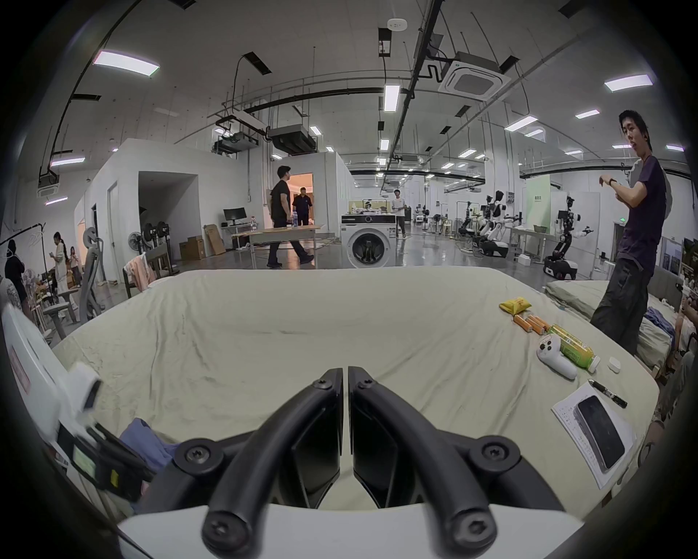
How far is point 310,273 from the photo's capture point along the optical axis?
3.247ft

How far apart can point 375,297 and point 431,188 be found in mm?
7846

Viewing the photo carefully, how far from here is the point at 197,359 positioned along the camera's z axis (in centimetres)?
37.0

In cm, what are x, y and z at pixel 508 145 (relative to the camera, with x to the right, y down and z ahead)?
(526.9, -443.9, 448.9)

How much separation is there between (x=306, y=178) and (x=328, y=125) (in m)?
3.078

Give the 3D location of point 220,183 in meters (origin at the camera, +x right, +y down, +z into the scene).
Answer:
(-3.835, -2.885, 4.969)

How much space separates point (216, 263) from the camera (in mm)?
3995

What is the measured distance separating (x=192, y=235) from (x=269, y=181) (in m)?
3.194

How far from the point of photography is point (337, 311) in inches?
23.85

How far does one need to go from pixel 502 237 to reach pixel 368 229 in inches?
174.69

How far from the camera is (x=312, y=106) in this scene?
574.5cm

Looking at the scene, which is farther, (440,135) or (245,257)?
(440,135)

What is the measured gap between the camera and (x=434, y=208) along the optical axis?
23.326 feet

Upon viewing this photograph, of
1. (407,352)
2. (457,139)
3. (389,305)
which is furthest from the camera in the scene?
(457,139)

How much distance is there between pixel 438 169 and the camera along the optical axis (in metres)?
7.083

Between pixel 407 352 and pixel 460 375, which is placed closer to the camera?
pixel 460 375

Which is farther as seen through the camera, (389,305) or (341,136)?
(341,136)

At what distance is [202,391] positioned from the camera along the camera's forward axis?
291 millimetres

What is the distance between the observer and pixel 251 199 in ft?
19.912

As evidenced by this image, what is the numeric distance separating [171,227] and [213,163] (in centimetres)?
227.9

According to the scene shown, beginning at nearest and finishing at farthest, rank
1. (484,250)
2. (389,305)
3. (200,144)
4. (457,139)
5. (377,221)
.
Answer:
(389,305) → (377,221) → (484,250) → (200,144) → (457,139)

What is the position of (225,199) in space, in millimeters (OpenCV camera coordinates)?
(-3777, -2479, 5299)

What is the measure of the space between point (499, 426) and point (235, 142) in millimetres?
7025
